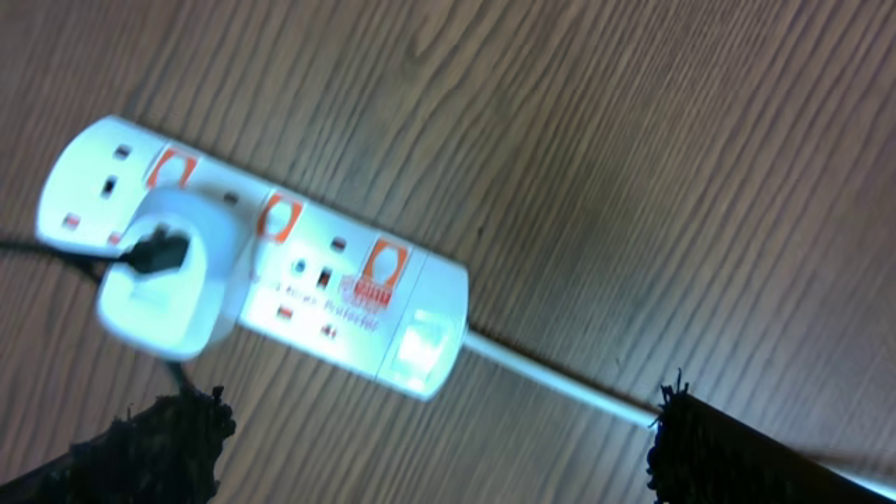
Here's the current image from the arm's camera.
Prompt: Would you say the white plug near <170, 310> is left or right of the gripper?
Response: Left.

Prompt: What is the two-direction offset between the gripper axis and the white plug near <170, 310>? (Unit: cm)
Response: Left: 11.0 cm, down: 2.6 cm.

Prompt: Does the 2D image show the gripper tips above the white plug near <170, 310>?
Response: No.

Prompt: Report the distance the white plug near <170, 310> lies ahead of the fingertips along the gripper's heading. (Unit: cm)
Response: Roughly 8.2 cm.

